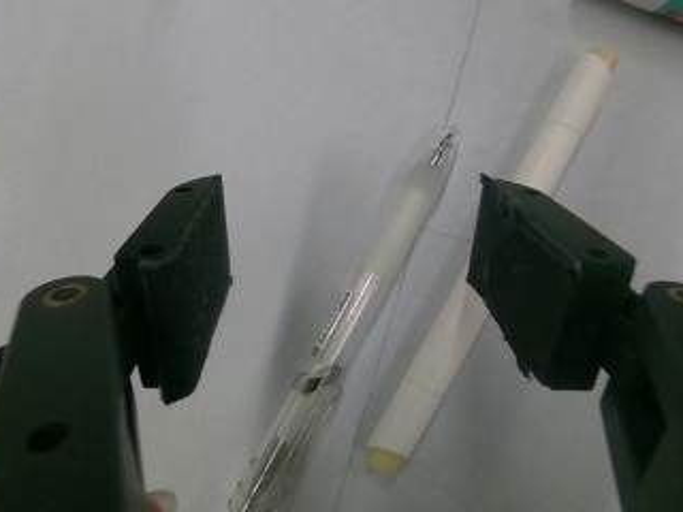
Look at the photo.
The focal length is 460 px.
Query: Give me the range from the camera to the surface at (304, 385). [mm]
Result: 144 mm
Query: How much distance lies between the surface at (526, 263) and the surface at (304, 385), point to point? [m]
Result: 0.080 m
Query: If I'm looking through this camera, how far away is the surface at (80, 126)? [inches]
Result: 6.3 in
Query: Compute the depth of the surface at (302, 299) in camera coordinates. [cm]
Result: 15.3 cm
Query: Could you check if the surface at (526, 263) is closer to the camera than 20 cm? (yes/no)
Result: Yes
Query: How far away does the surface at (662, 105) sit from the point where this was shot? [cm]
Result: 15.4 cm
